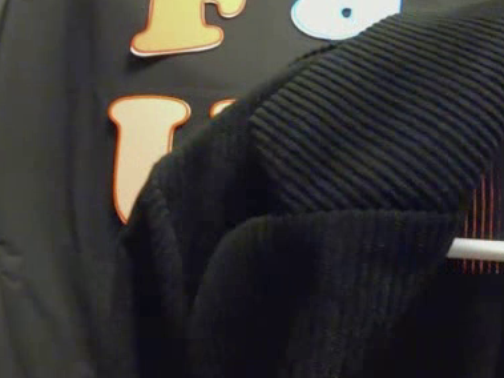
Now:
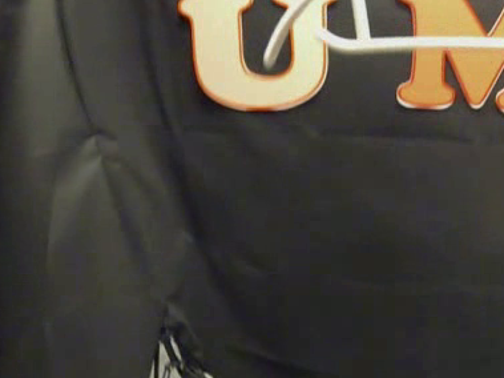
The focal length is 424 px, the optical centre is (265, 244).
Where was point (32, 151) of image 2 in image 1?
out of view
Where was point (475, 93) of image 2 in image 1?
hidden
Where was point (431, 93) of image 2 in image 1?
hidden
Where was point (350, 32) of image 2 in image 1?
hidden
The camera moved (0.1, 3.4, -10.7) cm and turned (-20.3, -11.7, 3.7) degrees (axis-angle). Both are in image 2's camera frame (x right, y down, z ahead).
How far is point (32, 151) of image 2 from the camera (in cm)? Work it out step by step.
Match in image 1: out of view, so can't triangulate
Depth ~ 75.5 cm
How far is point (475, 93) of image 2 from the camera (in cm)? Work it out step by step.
Match in image 1: hidden, so can't triangulate
Depth ~ 78.7 cm
